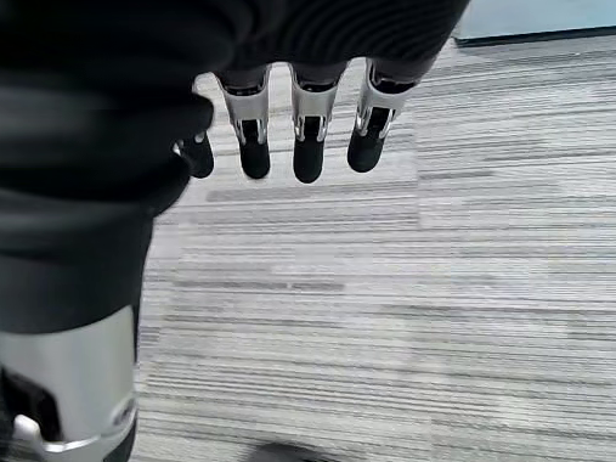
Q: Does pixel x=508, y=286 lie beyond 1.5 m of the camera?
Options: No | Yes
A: No
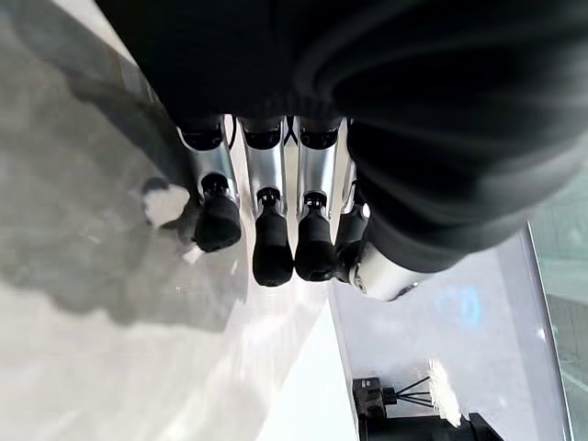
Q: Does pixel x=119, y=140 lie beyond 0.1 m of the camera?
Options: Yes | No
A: No
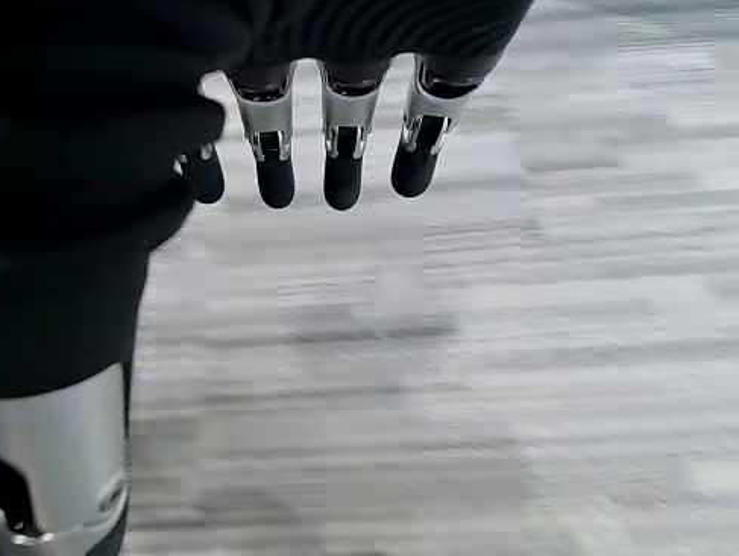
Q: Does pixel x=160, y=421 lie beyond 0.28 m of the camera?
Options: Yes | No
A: Yes
